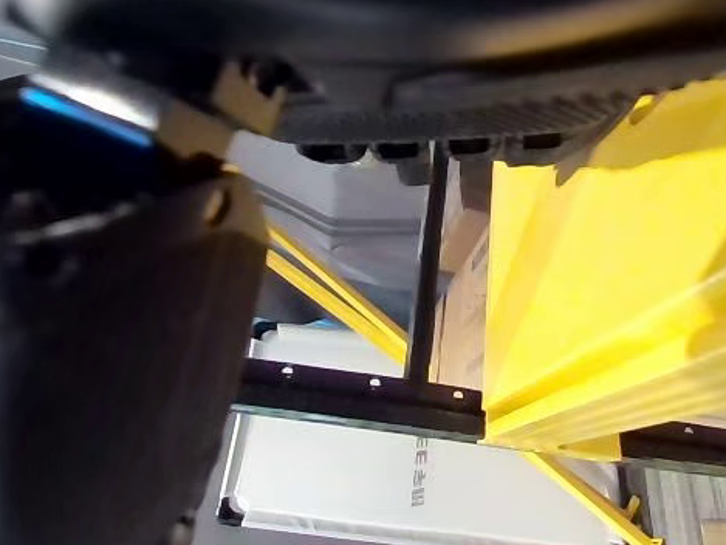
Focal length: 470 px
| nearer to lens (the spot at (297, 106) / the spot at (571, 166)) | the spot at (297, 106) |
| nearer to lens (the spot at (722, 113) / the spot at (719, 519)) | the spot at (722, 113) |
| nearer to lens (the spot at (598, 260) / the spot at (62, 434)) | the spot at (62, 434) |
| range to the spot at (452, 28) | 0.048 metres |
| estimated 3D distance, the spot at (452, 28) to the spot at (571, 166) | 0.173 metres |
